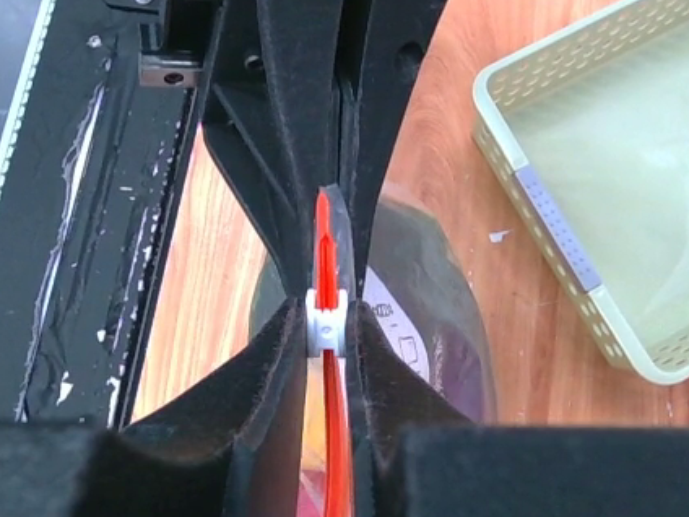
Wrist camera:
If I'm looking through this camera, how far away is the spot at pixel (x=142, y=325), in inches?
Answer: It's 17.3 inches away.
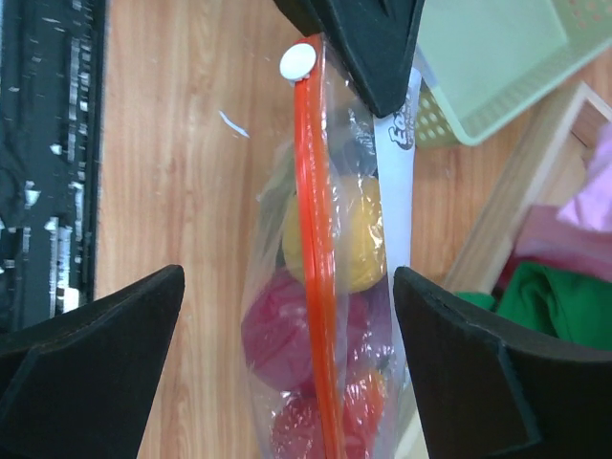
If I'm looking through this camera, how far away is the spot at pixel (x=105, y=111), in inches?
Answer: It's 12.4 inches away.
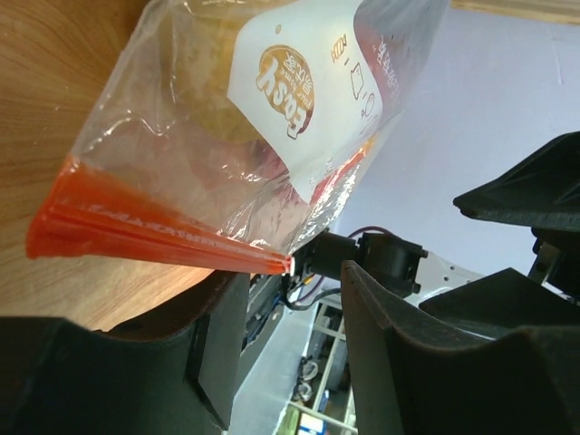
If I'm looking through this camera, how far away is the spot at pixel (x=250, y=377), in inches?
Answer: It's 15.6 inches away.
